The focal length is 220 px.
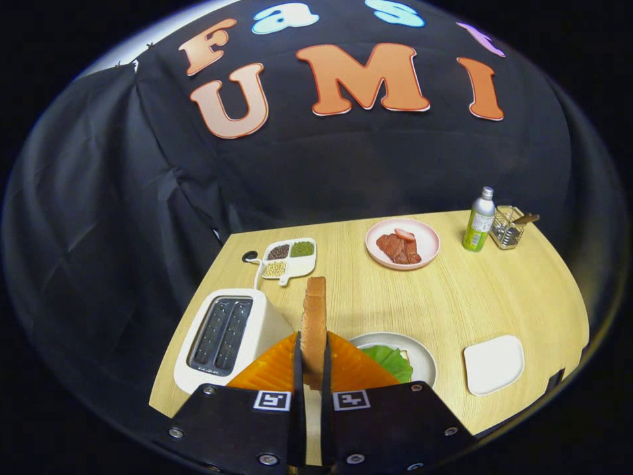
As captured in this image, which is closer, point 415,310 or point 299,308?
point 415,310

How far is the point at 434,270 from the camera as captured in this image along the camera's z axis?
0.46m

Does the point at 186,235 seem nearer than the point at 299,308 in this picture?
No

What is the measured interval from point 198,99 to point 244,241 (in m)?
0.67

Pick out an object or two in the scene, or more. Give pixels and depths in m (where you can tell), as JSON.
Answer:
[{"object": "plate", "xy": [423, 353], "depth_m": 0.277}, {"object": "greens", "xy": [392, 361], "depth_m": 0.272}, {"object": "white tray", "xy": [494, 364]}, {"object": "bread slice", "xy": [314, 323], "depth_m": 0.125}, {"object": "toaster", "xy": [225, 336], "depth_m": 0.237}, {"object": "divided dish", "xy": [289, 260], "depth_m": 0.567}]

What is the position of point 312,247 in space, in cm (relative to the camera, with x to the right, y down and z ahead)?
(-1.2, 3.2, 60.1)

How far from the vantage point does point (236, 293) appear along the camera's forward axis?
297 millimetres

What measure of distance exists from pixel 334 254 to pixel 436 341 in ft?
1.20

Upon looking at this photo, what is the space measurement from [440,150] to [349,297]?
1.919ft

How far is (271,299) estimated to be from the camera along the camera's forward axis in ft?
1.55

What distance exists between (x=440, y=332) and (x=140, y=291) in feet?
3.47

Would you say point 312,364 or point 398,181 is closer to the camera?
point 312,364

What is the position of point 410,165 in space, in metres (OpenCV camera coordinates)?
(0.307, -0.271, 0.626)

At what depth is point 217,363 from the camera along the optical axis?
198mm

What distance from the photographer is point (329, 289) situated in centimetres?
47.8

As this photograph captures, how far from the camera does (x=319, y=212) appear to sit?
833 mm

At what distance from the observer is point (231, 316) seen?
0.27 meters

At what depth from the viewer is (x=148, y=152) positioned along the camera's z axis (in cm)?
64.2
